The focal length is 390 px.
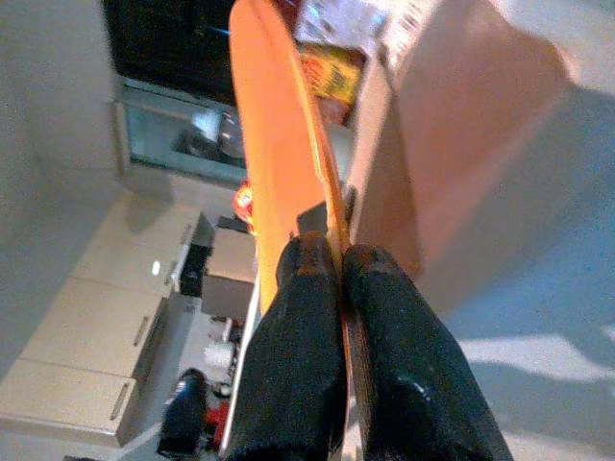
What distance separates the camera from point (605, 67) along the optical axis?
0.12 meters

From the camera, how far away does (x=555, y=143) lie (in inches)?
5.32

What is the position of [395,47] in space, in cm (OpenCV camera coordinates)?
(8.1, -16.4, 35.4)

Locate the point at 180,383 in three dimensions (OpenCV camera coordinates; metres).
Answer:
(-0.083, 0.103, 0.253)

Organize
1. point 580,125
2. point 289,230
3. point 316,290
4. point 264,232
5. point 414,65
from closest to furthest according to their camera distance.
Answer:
point 316,290 → point 580,125 → point 289,230 → point 264,232 → point 414,65

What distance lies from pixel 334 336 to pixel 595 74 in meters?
0.12

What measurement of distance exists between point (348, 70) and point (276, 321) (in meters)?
0.49

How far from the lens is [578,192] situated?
5.98 inches

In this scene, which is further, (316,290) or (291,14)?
(291,14)

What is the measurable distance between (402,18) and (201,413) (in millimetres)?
362

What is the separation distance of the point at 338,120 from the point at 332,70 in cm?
6.8

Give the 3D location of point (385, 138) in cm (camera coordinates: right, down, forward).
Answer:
(6.7, -7.5, 33.1)

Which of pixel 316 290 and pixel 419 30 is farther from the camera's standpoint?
pixel 419 30

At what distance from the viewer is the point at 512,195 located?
0.16 meters

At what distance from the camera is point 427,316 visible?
0.219 ft

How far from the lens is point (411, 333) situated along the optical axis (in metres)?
0.06

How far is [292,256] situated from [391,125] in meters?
0.26

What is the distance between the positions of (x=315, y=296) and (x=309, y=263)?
1.3 centimetres

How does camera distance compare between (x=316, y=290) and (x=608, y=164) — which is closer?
(x=316, y=290)

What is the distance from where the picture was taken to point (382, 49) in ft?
1.34

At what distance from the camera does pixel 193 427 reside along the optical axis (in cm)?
26.1

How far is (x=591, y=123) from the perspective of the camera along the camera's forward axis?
12.7 cm

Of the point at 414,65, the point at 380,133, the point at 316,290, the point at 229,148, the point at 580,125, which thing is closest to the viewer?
the point at 316,290
